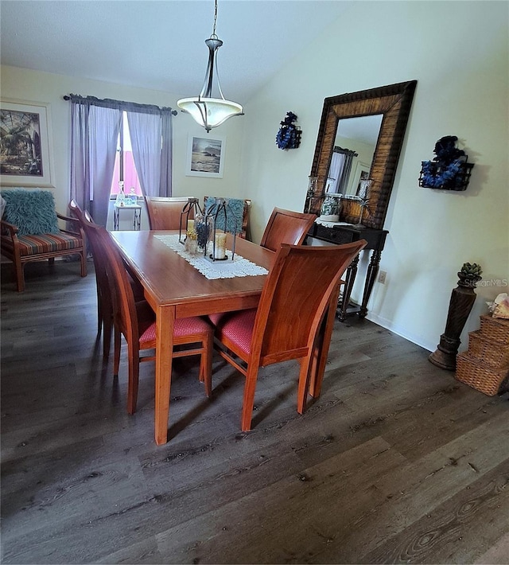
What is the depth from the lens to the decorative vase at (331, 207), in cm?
360.9
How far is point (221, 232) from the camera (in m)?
2.066
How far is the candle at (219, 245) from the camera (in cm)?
203.9
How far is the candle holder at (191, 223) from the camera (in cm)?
245.3
